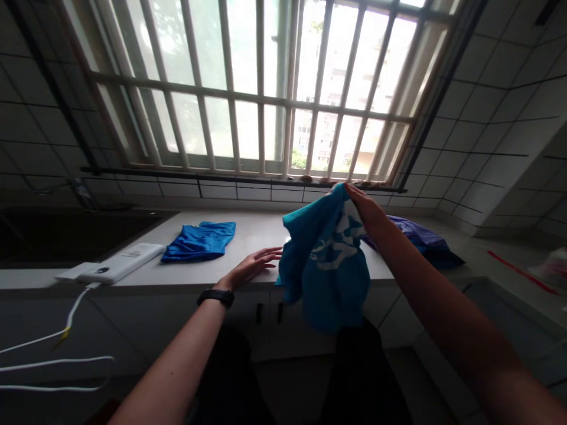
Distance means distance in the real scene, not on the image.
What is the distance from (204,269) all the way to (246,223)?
0.266m

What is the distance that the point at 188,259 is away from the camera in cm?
54.2

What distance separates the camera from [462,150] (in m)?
0.728

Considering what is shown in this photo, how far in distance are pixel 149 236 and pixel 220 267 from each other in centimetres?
25.6

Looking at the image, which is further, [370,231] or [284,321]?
[284,321]

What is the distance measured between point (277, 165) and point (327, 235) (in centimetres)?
64.6

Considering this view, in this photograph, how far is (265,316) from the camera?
55.3 cm

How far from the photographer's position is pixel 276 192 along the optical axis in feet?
2.881

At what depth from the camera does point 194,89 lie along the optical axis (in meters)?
0.675

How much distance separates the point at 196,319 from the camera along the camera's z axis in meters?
0.314

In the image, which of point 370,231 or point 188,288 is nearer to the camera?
point 370,231

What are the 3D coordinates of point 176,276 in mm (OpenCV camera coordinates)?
(-273, 221, 531)

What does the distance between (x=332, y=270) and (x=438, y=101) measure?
2.970 feet

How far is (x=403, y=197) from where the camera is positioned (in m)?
0.880

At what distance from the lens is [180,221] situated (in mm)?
750

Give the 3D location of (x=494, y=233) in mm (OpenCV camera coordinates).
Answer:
(951, 125, 688)

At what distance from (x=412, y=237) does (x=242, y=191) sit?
72.2cm

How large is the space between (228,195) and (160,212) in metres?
0.271

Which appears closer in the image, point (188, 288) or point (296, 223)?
point (296, 223)

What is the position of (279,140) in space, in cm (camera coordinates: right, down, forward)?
(-1.2, -43.4, 87.8)

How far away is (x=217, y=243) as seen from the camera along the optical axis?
1.880 feet
